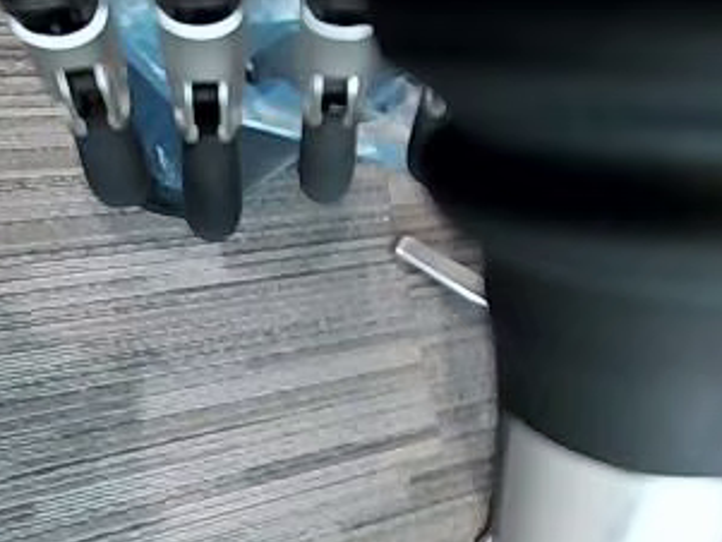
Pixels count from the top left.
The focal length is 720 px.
range to the spot at (135, 329) ... 0.60 metres
closest to lens, the spot at (363, 80) or the spot at (574, 466) ... the spot at (574, 466)
the spot at (63, 320) depth ... 0.57 metres
nearer to lens (the spot at (327, 133) / the spot at (149, 286)) ... the spot at (327, 133)
the spot at (399, 17) depth ... 0.06 metres
